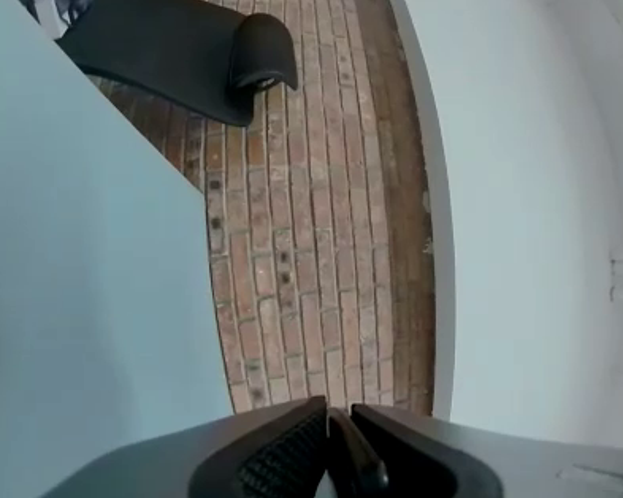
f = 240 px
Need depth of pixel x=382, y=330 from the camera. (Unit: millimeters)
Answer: 704 millimetres
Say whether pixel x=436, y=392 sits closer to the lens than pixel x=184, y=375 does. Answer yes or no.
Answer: no
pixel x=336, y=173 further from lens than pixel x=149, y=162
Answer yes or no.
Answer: yes
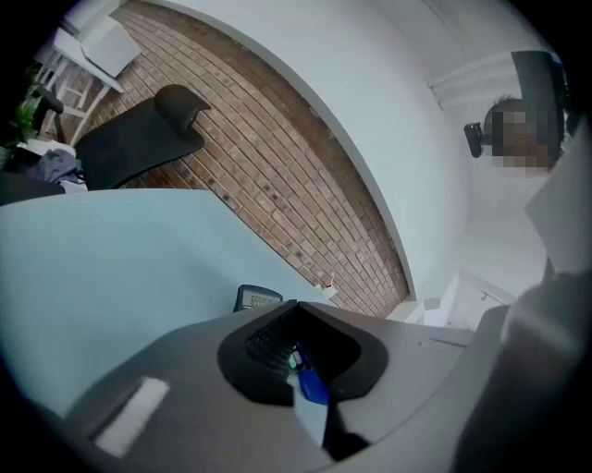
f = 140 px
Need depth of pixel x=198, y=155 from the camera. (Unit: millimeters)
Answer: 549 millimetres
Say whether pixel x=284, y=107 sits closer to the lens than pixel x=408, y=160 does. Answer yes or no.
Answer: yes
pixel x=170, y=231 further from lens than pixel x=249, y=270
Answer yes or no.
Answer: no
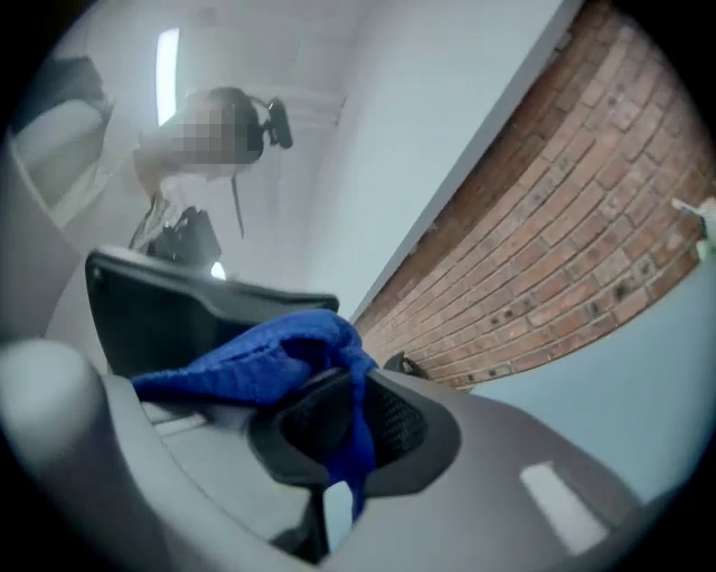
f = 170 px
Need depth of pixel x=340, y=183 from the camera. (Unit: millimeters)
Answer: 1204 millimetres
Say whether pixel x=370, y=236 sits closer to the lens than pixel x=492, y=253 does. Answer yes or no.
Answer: no
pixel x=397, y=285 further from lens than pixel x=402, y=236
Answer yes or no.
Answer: yes
